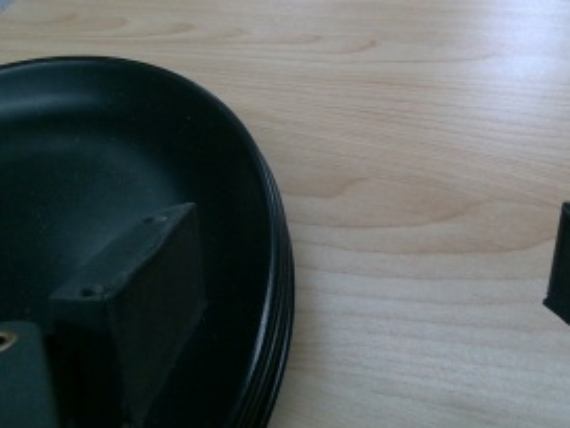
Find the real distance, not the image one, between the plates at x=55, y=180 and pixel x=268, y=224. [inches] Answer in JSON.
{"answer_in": 4.5}
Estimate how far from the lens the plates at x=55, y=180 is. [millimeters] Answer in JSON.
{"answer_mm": 207}
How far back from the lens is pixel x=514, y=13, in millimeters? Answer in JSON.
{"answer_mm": 242}
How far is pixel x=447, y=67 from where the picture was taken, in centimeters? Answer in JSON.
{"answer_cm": 22.8}
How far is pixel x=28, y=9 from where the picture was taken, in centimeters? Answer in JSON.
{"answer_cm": 33.8}
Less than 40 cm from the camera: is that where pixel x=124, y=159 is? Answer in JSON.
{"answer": true}
